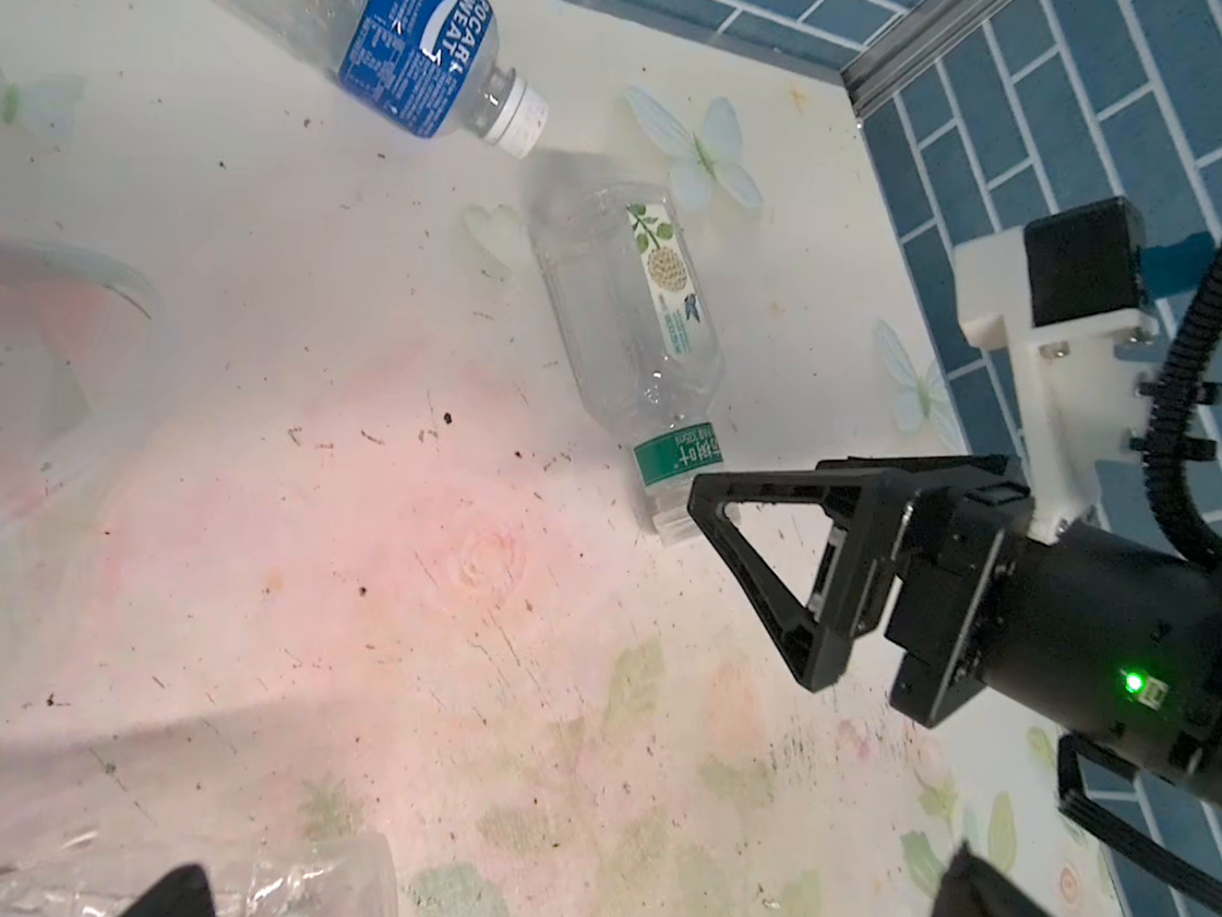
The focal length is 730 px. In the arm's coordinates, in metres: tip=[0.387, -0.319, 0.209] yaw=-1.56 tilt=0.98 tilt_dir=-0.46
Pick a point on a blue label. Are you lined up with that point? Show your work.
Blue label: at (428, 13)
Going straight down, the gripper lands at: (234, 820)
Offset right in the picture ≈ 0.019 m
Offset up in the picture ≈ 0.288 m
Picture right, in the arm's axes = (cos(yaw), sin(yaw)) = (cos(-1.56), sin(-1.56)) = (0.011, -1.000)
Picture up, in the arm's axes = (-sin(yaw), cos(yaw)) = (1.000, 0.011)
Move = offset right × picture right + offset up × picture up = 0.019 × (0.011, -1.000) + 0.288 × (1.000, 0.011) = (0.288, -0.016) m
New position = tip + move = (0.387, -0.319) + (0.288, -0.016) = (0.675, -0.335) m
Distance to move = √(0.288² + (-0.016)²) = 0.288 m
Lined up (within 0.02 m)? 0.288 ≥ 0.02, so no
